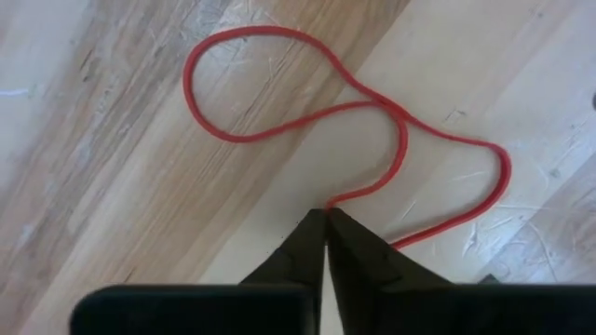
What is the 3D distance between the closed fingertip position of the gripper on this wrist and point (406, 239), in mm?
30

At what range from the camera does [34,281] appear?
4.32 inches

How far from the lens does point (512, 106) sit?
3.97 inches

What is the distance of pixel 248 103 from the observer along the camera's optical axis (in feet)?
0.316

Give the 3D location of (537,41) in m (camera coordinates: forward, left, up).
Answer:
(0.095, -0.076, 0.041)

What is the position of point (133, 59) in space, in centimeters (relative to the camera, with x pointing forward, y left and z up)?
(9.1, 5.1, 3.4)

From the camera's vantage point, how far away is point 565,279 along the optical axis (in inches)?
4.79

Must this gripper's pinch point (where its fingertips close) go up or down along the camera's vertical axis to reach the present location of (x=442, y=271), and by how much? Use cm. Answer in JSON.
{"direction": "down", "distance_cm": 2.0}

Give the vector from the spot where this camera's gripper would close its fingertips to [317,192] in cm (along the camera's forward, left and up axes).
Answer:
(-0.4, 0.4, 1.1)

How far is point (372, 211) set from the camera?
109mm

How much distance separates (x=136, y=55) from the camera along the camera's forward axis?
3.58 inches

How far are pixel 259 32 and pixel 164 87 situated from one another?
0.034m

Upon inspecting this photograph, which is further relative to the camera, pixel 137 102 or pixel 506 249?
pixel 506 249

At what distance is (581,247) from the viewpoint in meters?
0.117

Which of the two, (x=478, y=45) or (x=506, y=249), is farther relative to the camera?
(x=506, y=249)

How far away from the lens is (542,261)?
0.388 ft

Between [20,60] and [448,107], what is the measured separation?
0.134 metres

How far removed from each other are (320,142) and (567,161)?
9.0cm

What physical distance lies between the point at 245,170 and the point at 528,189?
0.103 meters

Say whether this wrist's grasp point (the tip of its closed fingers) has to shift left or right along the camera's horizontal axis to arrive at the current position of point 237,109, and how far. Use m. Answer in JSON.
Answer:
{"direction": "left", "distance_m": 0.030}

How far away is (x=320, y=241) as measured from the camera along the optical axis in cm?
7.9

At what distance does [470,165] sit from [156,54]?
11.0 centimetres

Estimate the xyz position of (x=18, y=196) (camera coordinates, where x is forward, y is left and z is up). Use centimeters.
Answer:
(10.1, 9.5, -0.9)
